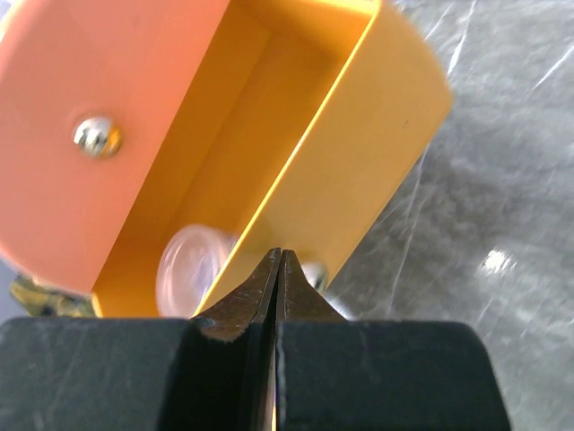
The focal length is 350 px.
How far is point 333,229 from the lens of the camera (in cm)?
16.5

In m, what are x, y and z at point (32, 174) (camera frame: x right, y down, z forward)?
(-0.129, -0.019, 0.172)

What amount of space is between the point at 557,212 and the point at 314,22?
18.8 cm

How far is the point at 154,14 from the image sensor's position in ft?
0.543

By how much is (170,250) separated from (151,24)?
4.80 inches

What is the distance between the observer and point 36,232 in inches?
7.38

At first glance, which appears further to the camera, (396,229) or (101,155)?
(396,229)

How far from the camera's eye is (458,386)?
0.030 metres

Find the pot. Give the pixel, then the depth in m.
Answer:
(190,269), 0.209 m

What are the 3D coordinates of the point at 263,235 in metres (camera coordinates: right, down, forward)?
(-0.013, 0.009, 0.145)

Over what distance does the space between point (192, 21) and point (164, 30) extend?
0.015m

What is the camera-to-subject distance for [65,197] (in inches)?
7.32

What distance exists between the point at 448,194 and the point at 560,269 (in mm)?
85

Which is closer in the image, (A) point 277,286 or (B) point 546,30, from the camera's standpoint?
(A) point 277,286

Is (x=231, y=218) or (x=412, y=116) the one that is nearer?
(x=412, y=116)

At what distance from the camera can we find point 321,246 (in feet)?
0.547

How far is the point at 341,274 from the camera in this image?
0.312 meters

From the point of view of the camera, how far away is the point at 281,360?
0.032 metres
